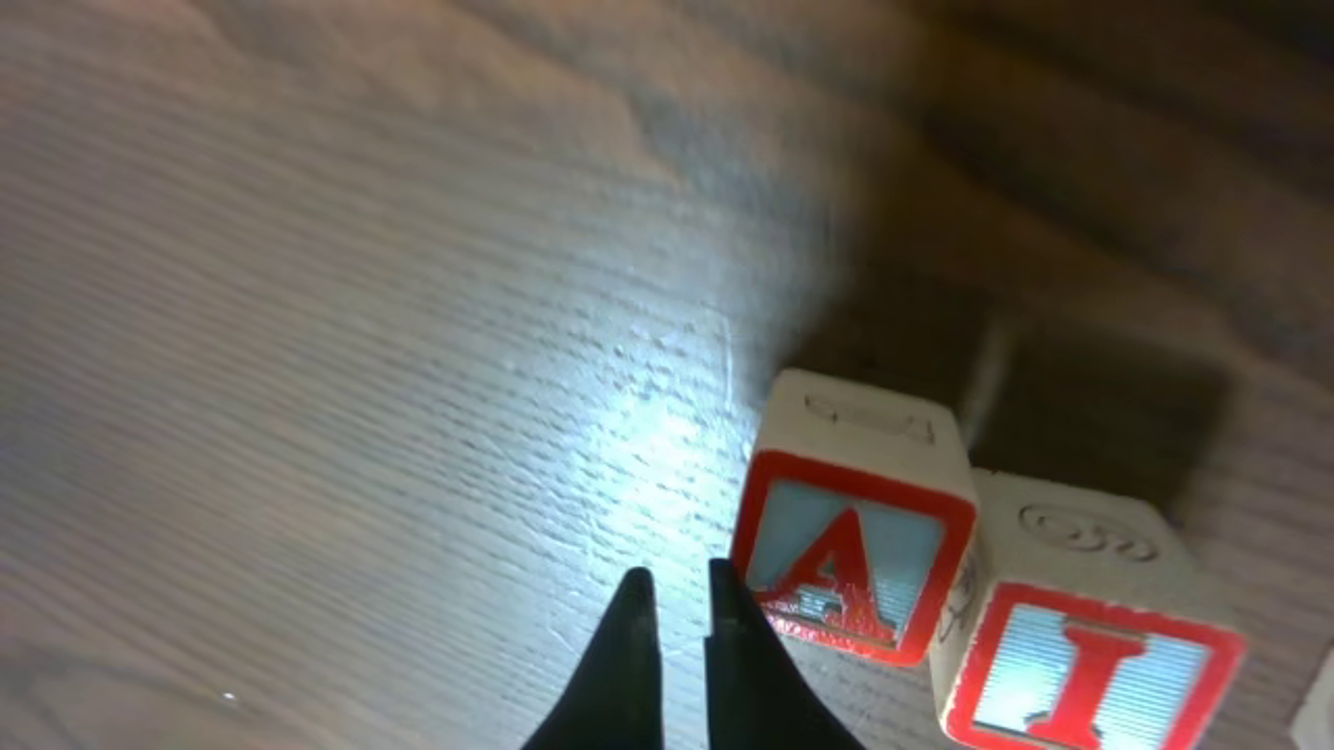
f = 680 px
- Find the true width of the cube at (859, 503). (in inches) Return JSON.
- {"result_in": 1.2}
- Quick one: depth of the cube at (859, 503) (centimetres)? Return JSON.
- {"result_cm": 8.9}
